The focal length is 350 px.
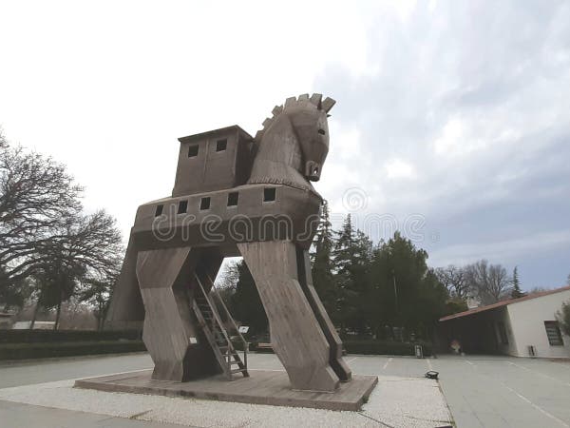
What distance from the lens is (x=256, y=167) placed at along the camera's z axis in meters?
9.66

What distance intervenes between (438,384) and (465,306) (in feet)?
93.2

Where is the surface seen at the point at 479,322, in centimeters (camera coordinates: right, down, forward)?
(1728, 966, 3037)

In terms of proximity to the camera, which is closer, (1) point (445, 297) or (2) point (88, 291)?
(1) point (445, 297)

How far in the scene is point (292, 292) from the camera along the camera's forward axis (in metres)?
7.82

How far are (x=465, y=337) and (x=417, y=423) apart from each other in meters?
31.8

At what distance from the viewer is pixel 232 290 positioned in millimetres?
45956

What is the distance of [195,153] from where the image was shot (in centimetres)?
1065

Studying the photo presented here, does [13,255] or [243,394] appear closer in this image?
[243,394]

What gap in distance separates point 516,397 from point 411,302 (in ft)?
55.9

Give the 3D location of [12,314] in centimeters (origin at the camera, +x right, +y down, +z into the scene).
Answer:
(-2842, 1049, 3731)

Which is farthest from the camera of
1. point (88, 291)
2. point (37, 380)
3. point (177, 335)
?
point (88, 291)

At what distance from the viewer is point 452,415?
659 cm

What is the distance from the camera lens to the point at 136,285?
1016cm

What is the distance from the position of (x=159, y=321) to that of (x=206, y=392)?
241 centimetres

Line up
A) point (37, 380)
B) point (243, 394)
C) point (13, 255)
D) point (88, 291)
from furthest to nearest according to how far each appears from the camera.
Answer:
point (88, 291)
point (13, 255)
point (37, 380)
point (243, 394)

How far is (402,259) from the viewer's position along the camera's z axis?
84.6ft

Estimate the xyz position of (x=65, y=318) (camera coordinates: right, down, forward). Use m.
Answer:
(-45.08, 21.37, 72.94)

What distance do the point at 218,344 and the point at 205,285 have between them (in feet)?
5.66

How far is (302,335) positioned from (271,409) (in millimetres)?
1555

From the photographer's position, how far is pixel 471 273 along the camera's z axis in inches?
2124

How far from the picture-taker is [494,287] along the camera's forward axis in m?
52.7

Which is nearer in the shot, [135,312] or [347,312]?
[135,312]
